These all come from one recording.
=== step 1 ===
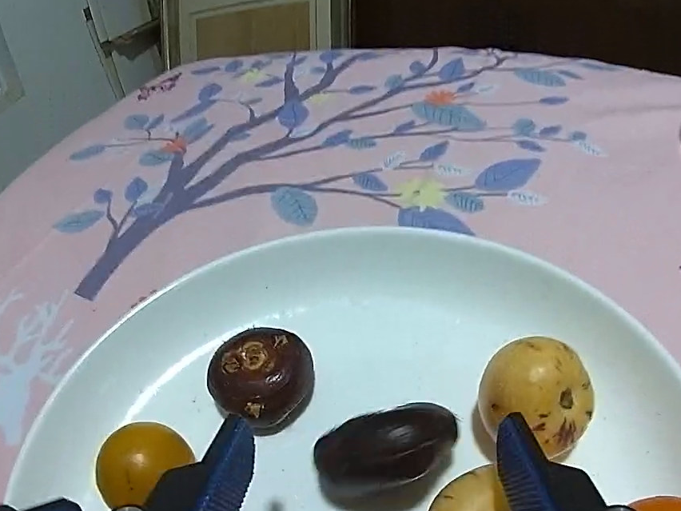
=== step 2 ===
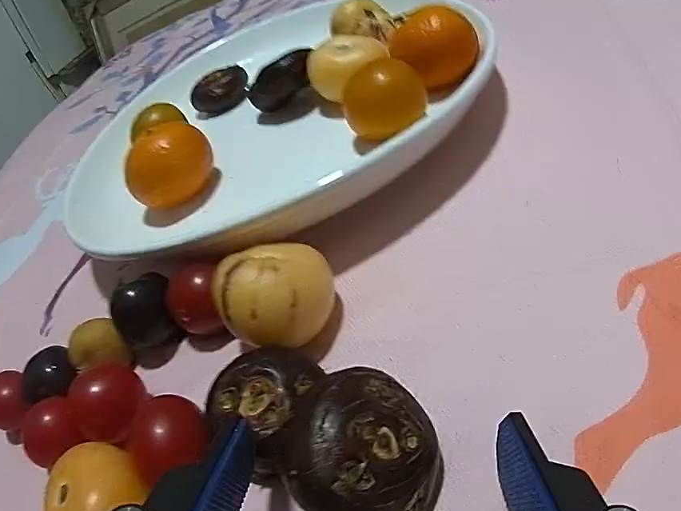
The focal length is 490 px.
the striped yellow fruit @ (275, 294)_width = 0.04 m
